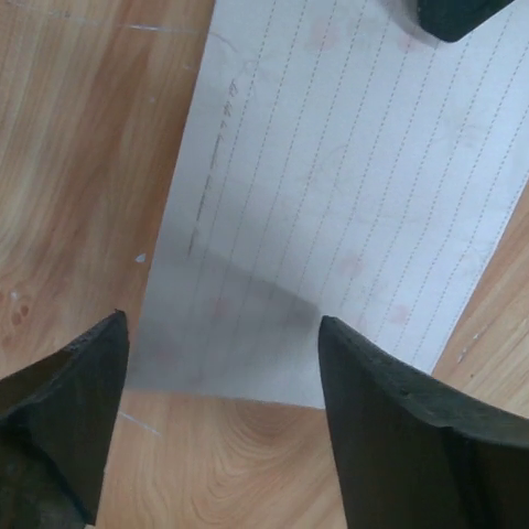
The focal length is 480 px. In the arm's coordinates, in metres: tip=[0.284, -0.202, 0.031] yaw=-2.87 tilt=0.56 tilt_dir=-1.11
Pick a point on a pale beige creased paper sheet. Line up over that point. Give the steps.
Pale beige creased paper sheet: pixel (365, 135)
Spot straight below the gripper: (229, 298)
Gap right in the image: about 0.041 m
Gap up in the image: about 0.057 m
Image right, in the arm's axes = (cos(yaw), sin(yaw)) = (cos(-2.87), sin(-2.87)) = (-0.963, -0.268)
Image up, in the arm's axes = (-sin(yaw), cos(yaw)) = (0.268, -0.963)
Move = gap right * image right + gap up * image up = 0.041 * (-0.963, -0.268) + 0.057 * (0.268, -0.963) = (-0.024, -0.066) m
Goal = tip + move = (0.284, -0.202) + (-0.024, -0.066) = (0.260, -0.268) m
Distance to move = sqrt((-0.024)^2 + (-0.066)^2) = 0.070 m
Lined up before moving (within 0.02 m)? 0.070 >= 0.02, so no
